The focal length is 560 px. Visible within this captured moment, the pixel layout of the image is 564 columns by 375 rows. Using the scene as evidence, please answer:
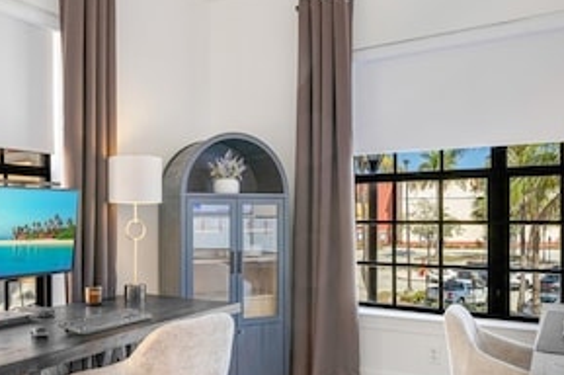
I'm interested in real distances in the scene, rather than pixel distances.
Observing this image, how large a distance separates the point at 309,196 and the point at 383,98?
0.80 meters

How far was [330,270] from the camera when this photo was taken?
12.0 feet

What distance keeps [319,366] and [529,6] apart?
7.97ft

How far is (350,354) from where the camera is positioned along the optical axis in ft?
11.9

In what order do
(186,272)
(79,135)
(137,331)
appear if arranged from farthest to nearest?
(186,272) → (79,135) → (137,331)

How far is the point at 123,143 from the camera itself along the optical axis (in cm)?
345

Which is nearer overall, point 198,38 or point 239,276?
point 239,276

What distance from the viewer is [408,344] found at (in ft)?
11.9

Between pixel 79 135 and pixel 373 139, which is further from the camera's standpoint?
pixel 373 139

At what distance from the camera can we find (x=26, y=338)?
78.8 inches

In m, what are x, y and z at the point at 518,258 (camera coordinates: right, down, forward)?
(1.39, 0.44, 3.63)

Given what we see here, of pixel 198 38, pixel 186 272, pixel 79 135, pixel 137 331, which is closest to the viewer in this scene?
pixel 137 331

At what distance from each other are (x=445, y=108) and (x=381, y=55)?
1.76ft

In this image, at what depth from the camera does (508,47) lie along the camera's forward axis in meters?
3.55

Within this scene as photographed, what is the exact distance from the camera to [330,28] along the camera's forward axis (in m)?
3.79

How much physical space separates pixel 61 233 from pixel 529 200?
2732 mm

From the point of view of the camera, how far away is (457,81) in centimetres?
367

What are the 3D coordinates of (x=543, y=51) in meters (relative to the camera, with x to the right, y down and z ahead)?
(1.44, -0.75, 3.47)

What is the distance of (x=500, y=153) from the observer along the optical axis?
3.67 meters

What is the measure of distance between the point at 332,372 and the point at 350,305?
0.45 metres

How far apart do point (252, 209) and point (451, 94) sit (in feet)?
4.64

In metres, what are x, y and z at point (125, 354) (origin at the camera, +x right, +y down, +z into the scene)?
(-0.86, 0.92, 2.93)

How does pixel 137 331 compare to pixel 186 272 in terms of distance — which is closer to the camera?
pixel 137 331
